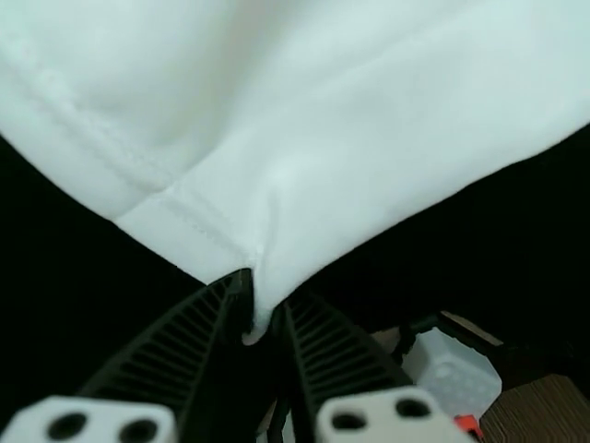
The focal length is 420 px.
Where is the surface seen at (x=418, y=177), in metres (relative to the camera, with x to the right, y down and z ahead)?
(0.046, -0.013, 0.143)

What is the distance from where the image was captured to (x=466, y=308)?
0.171 metres

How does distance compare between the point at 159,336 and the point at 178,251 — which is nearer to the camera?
the point at 159,336

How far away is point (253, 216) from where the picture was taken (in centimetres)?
14.7

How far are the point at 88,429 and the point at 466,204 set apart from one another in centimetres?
12.4

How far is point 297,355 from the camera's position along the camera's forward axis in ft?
0.341

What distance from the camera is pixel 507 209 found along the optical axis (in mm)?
145

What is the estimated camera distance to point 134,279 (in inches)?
5.52

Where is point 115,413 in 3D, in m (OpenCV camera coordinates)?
(-0.033, 0.039, 0.082)

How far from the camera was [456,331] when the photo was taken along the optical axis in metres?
0.164

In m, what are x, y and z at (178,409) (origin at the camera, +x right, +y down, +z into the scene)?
(-0.022, 0.041, 0.089)

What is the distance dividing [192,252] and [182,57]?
0.214ft

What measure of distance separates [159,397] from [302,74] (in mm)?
100

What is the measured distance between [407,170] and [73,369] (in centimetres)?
14.5

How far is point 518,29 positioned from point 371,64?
49 mm

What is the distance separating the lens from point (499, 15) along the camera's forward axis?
0.134 metres

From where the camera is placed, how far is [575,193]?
145mm

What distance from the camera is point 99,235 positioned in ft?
0.423

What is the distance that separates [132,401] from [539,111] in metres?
0.147
